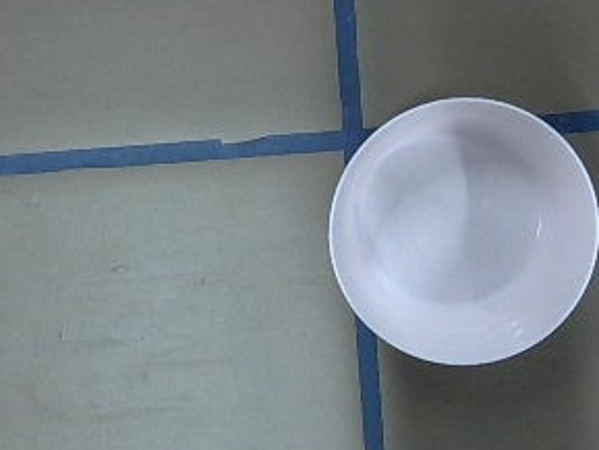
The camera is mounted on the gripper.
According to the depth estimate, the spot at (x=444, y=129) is 44.7 centimeters from the camera.
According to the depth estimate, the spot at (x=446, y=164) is 45.8 centimeters from the camera.
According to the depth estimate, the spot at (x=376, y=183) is 46.0 centimeters from the camera.
